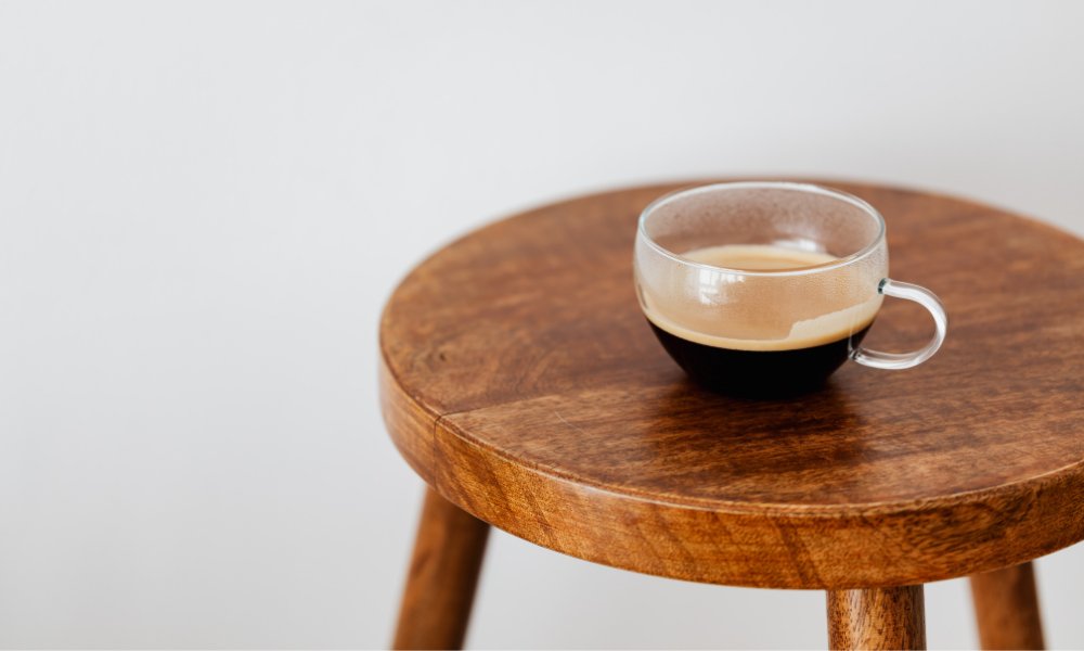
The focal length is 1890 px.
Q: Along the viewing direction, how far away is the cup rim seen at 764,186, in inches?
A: 29.0
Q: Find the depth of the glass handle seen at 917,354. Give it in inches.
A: 26.4
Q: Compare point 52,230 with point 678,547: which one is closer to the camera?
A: point 678,547
